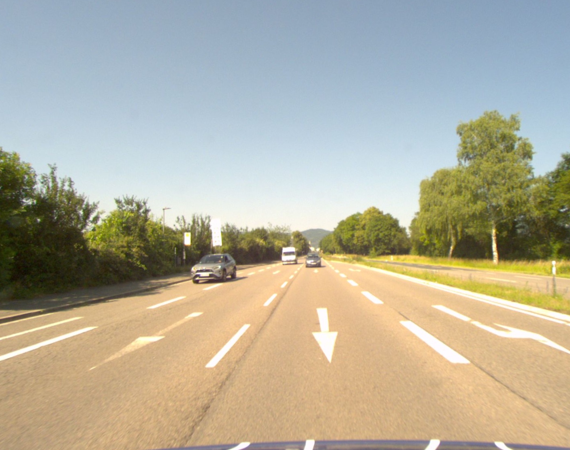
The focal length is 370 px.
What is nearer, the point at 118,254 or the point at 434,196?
the point at 118,254

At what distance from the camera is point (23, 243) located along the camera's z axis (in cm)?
1553

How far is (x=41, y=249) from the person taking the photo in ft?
52.4

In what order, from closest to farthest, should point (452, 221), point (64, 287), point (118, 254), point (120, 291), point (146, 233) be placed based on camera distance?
point (64, 287), point (120, 291), point (118, 254), point (146, 233), point (452, 221)

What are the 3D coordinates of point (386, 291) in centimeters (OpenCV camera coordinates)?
(435, 285, 1518)

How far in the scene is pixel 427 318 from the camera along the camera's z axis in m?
8.79

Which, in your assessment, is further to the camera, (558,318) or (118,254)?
(118,254)

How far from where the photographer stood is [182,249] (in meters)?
33.9

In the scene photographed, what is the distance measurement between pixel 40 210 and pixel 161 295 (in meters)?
5.63

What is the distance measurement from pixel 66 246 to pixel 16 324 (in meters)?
7.35

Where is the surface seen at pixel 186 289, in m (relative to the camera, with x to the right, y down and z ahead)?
(-4.93, 3.38, 19.04)

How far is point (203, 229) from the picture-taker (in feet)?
124

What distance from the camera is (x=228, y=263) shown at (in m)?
22.4

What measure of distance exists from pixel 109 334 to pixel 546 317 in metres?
10.2

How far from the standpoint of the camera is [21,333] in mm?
9185

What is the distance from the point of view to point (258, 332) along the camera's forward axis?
305 inches

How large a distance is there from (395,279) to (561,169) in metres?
33.3

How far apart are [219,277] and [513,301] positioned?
49.2 ft

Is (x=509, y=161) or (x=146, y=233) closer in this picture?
(x=146, y=233)

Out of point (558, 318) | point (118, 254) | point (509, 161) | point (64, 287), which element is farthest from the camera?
point (509, 161)

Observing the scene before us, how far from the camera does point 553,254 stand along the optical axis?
135 ft

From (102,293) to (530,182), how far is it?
43185 millimetres

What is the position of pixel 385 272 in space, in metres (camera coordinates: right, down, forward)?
(7.53, 3.60, 26.49)
